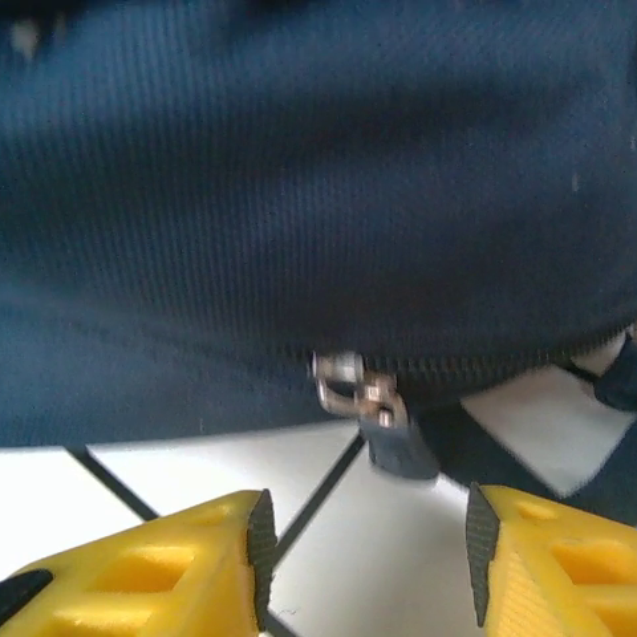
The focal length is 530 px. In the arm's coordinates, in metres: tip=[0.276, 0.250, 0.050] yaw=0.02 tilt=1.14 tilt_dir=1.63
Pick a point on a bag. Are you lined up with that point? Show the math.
Bag: at (198, 198)
Going straight down, the gripper lands at: (387, 575)
Error right in the picture ≈ -0.017 m
Error up in the picture ≈ 0.025 m
Picture right, in the arm's axes = (cos(yaw), sin(yaw)) = (cos(0.02), sin(0.02)) = (1.000, 0.020)
Picture up, in the arm's axes = (-sin(yaw), cos(yaw)) = (-0.020, 1.000)
Move = error right × picture right + error up × picture up = -0.017 × (1.000, 0.020) + 0.025 × (-0.020, 1.000) = (-0.018, 0.025) m
New position = tip + move = (0.276, 0.250) + (-0.018, 0.025) = (0.258, 0.275) m
Length of the move = √((-0.018)² + 0.025²) = 0.031 m
Lined up (within 0.02 m)? 0.031 ≥ 0.02, so no
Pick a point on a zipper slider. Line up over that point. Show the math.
Zipper slider: at (400, 451)
Going straight down, the gripper lands at: (387, 575)
Error right in the picture ≈ 0.005 m
Error up in the picture ≈ 0.017 m
Picture right, in the arm's axes = (cos(yaw), sin(yaw)) = (cos(0.02), sin(0.02)) = (1.000, 0.020)
Picture up, in the arm's axes = (-sin(yaw), cos(yaw)) = (-0.020, 1.000)
Move = error right × picture right + error up × picture up = 0.005 × (1.000, 0.020) + 0.017 × (-0.020, 1.000) = (0.005, 0.017) m
New position = tip + move = (0.276, 0.250) + (0.005, 0.017) = (0.281, 0.267) m
Length of the move = √(0.005² + 0.017²) = 0.018 m
Already lined up (within 0.02 m)? 0.018 < 0.02, so yes
